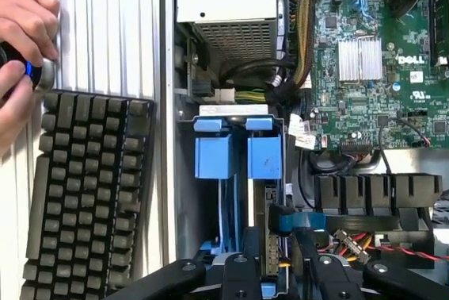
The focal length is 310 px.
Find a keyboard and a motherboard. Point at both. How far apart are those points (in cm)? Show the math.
Keyboard: pixel (83, 209), depth ≈ 34.3 cm
Motherboard: pixel (396, 66), depth ≈ 32.9 cm
Gap across the image ≈ 37.4 cm
Depth gap = 34.3 - 32.9 = 1.4 cm
Distance = √(gap across the image² + depth gap²) = √(37.4² + 1.4²) = 37.4 cm
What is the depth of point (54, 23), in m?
0.355
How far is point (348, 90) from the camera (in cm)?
33.2
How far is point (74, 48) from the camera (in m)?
0.380
